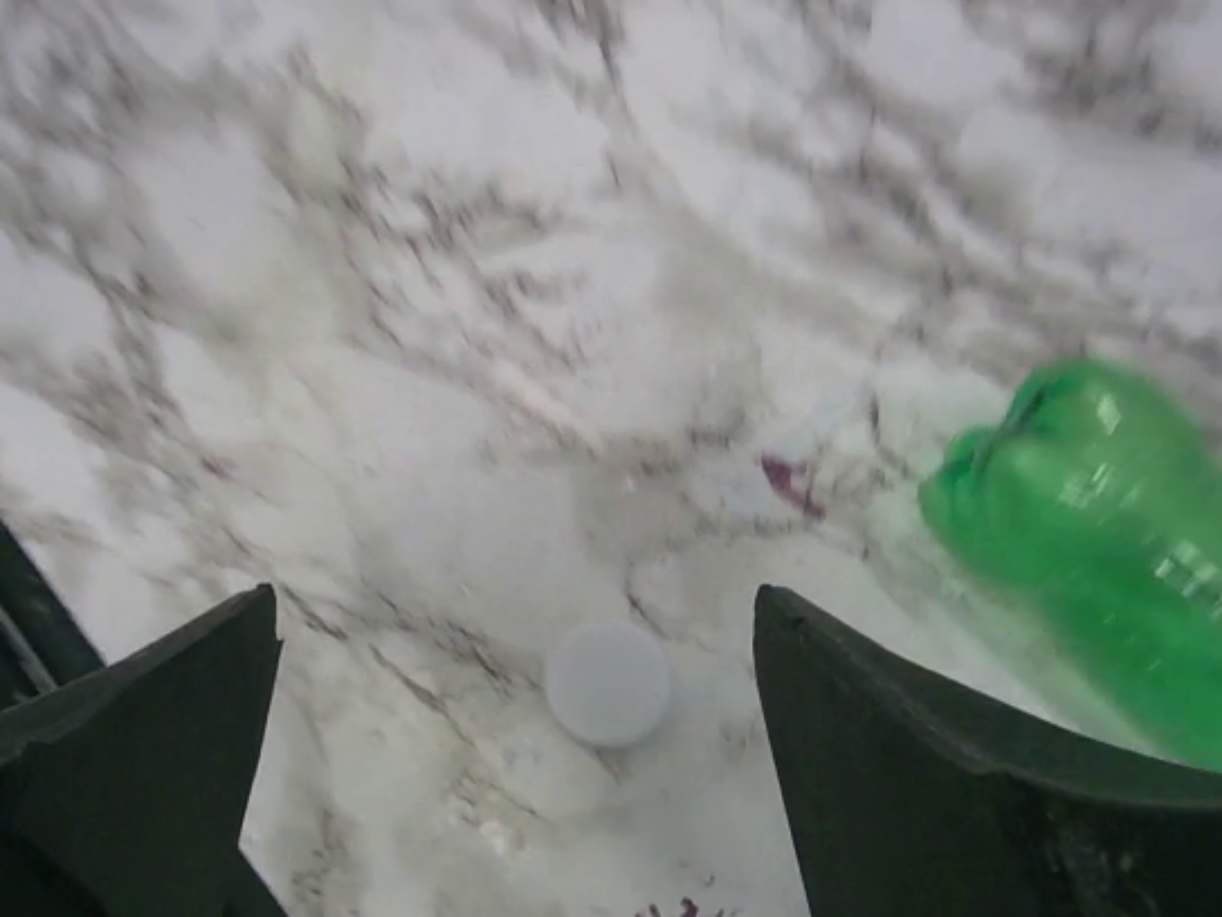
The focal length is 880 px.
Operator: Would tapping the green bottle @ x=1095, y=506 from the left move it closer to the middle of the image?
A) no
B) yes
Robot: A)
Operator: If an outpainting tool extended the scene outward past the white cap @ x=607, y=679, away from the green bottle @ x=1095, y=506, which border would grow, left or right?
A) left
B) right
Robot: A)
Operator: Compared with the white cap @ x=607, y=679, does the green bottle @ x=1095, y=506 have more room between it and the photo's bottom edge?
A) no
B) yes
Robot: B)
